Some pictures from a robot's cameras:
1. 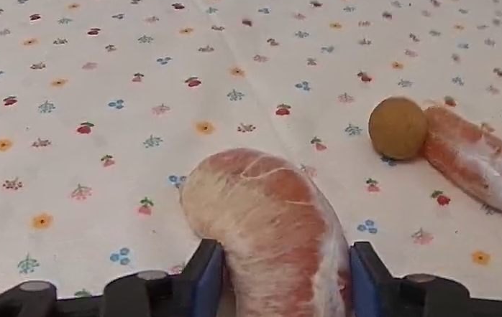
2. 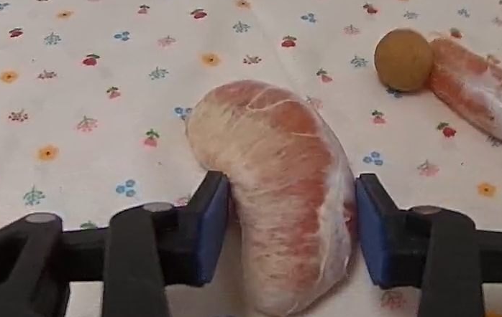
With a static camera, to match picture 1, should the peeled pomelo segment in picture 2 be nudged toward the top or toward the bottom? toward the bottom
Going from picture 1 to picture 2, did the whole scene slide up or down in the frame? up
